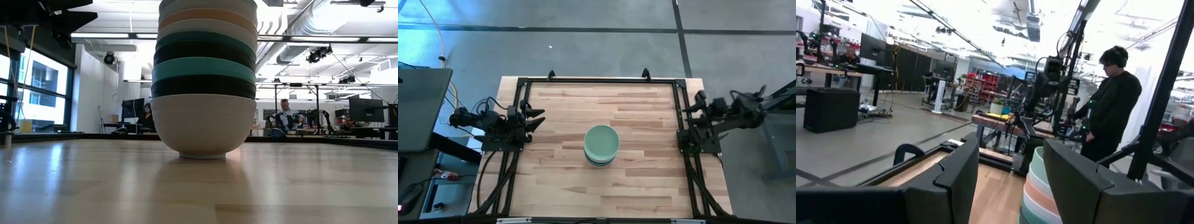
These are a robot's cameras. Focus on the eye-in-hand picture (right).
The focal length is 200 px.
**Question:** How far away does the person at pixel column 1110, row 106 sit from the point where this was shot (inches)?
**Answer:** 64.0

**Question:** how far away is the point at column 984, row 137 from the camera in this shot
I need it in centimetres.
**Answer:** 222.9

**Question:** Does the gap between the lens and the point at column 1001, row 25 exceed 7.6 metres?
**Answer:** no

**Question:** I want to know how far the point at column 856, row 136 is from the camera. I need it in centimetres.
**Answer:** 300.3

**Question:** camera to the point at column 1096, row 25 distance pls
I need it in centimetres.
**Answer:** 448.1

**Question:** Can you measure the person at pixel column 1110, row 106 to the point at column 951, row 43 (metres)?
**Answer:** 5.097

